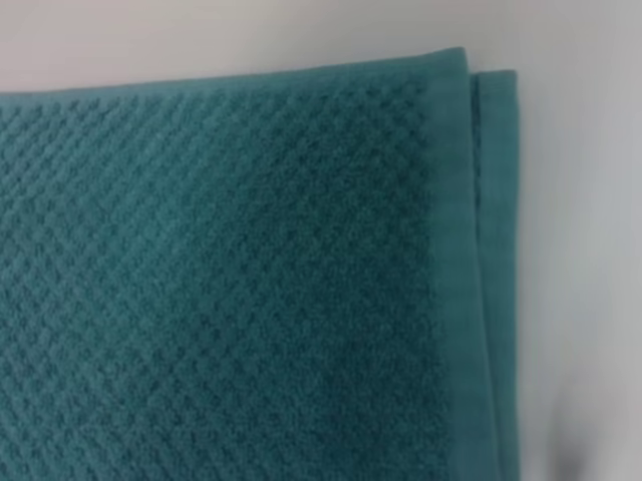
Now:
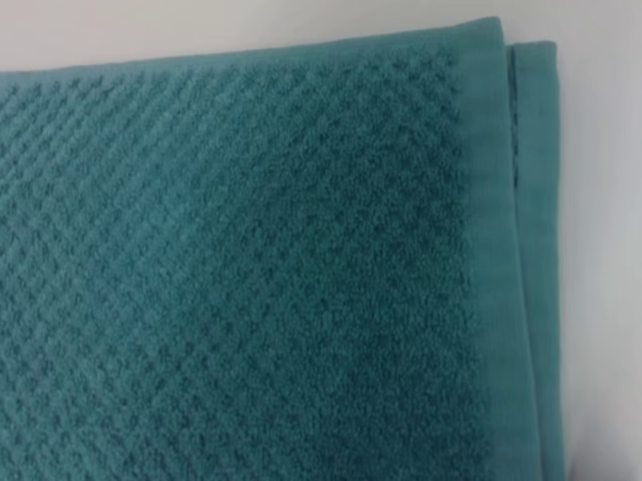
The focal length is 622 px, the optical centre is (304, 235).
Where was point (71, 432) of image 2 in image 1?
[74, 429]
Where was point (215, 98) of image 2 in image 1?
[203, 121]
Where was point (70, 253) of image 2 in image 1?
[71, 264]
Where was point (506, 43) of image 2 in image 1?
[470, 72]
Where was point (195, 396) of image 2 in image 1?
[186, 396]
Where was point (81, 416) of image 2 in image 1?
[83, 414]
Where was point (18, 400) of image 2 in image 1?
[25, 399]
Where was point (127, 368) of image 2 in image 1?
[125, 370]
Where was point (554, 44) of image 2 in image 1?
[514, 73]
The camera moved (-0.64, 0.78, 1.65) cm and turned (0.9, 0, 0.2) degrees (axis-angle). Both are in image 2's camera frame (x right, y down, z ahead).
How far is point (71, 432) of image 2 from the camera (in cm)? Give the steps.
Same point in image 1: (74, 429)
Lens distortion: small
With the camera's turn undone = (74, 429) rotated by (-0.9, 0, -0.2) degrees = (74, 441)
Disparity in y = 441 - 432 = 9 px, too small to triangulate
Depth ~ 19.6 cm
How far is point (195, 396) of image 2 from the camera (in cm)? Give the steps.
Same point in image 1: (186, 396)
Lens distortion: small
With the camera's turn undone = (186, 396) rotated by (-0.9, 0, -0.2) degrees = (186, 407)
Disparity in y = 407 - 396 = 11 px
Pixels from centre = 407 - 235 = 172 px
Depth = (focal length * move down - pixels from centre * move ahead) / disparity = (622 * 0.78 - 172 * 1.65) / 11 = (485.16 - 283.8) / 11 = 201.36 / 11 = 18.3 cm
